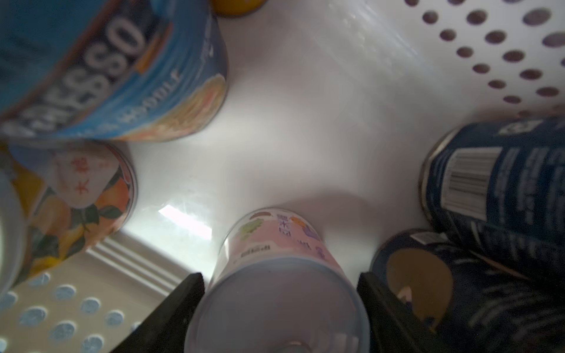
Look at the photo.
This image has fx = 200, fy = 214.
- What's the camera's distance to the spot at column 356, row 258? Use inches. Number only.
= 5.9
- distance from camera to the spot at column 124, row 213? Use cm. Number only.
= 11.8
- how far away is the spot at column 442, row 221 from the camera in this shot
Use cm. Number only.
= 13.5
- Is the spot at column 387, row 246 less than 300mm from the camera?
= Yep
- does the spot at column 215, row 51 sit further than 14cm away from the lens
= Nope
